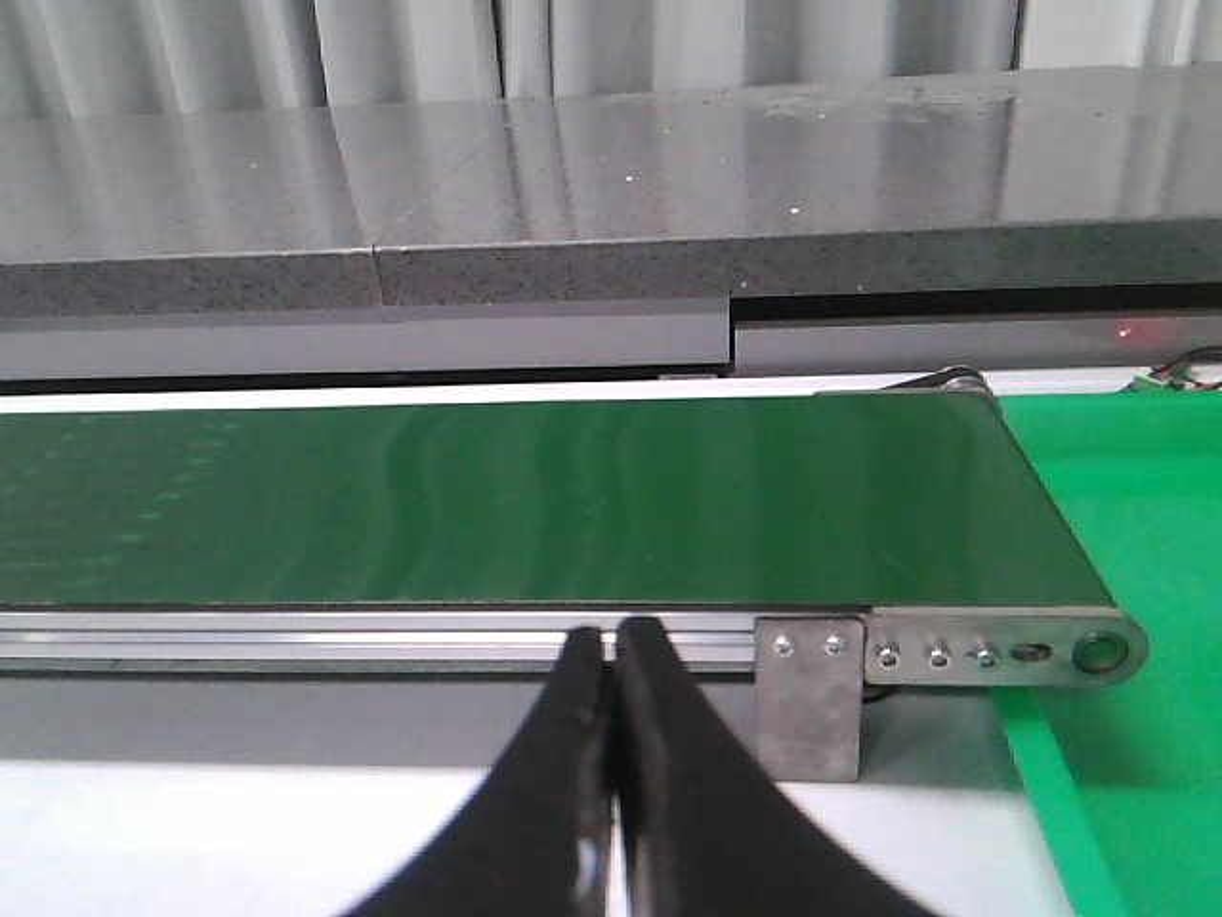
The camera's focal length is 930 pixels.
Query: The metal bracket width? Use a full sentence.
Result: To grasp the metal bracket, the gripper must open about 1.3 in.
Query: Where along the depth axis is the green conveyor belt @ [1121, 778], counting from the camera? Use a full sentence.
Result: By my estimate, the green conveyor belt @ [1121, 778] is 12.2 in from the camera.
